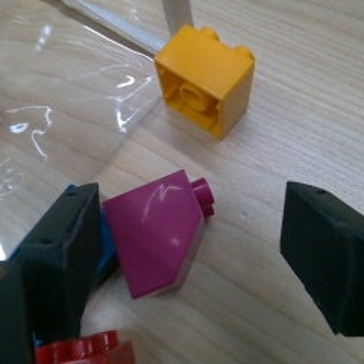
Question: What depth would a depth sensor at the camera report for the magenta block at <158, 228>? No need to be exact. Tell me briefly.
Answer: 4 inches from the camera.

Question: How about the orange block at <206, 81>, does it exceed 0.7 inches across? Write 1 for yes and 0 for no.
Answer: 1

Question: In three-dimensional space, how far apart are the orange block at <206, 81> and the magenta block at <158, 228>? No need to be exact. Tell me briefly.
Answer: Just about 2 inches.

